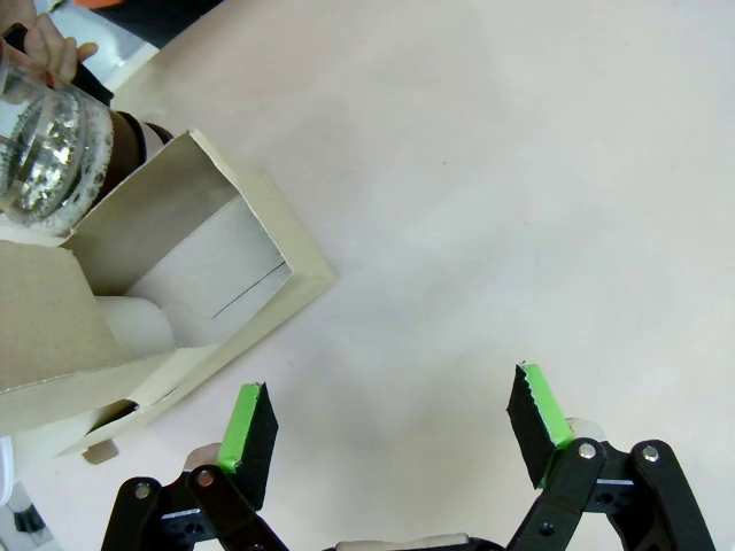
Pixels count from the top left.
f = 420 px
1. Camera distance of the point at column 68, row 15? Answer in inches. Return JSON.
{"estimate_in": 57.8}
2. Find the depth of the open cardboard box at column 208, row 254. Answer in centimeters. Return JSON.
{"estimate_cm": 25.9}
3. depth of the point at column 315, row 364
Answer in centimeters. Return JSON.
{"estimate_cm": 24.5}
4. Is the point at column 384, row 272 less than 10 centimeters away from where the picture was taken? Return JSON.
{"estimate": false}
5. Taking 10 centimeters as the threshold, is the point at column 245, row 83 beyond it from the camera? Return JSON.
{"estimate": true}
